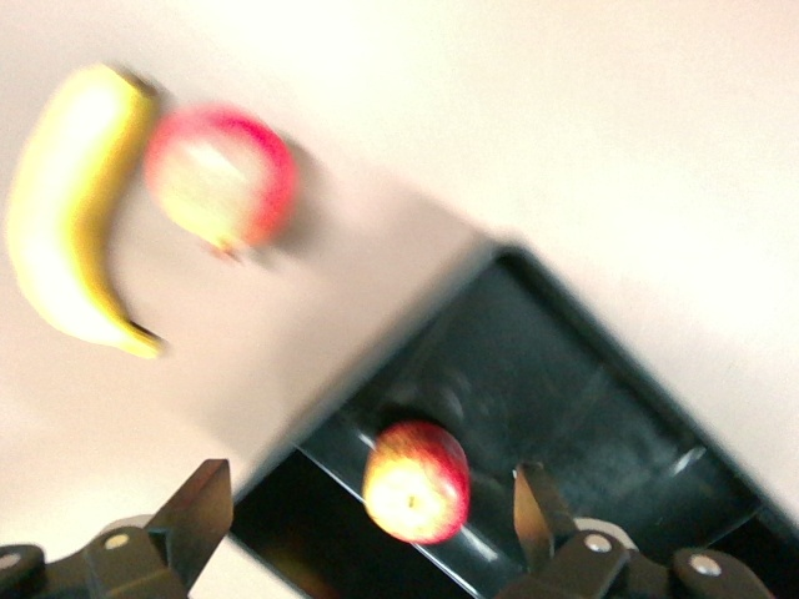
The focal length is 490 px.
I'm curious how wide the apple is.
A. 4.6 cm B. 6.9 cm

B. 6.9 cm

What's the depth of the box in this frame?
A. 59.0 cm B. 32.9 cm

B. 32.9 cm

Distance from the apple @ (417, 482) to the box @ (588, 373)?
A. 2.1 cm B. 7.4 cm C. 13.7 cm D. 4.0 cm

C. 13.7 cm

